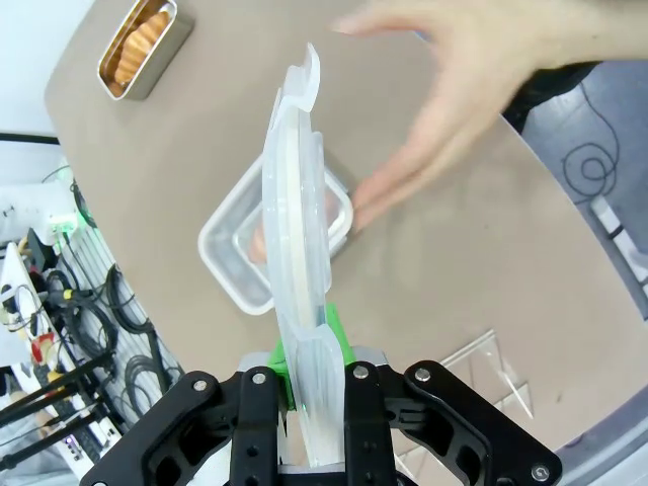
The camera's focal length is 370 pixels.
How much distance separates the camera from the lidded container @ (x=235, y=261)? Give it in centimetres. 49.7 cm
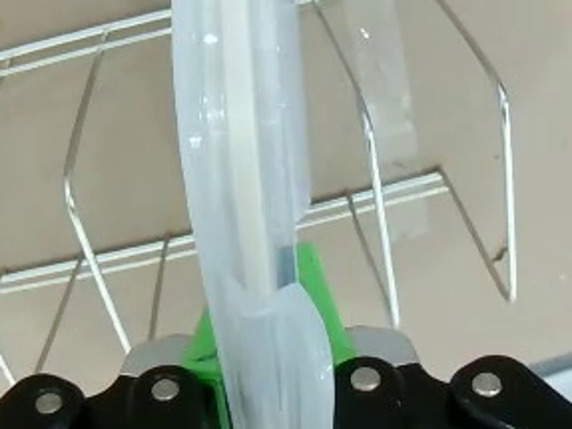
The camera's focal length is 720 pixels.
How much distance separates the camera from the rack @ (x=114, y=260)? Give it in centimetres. 29.2 cm
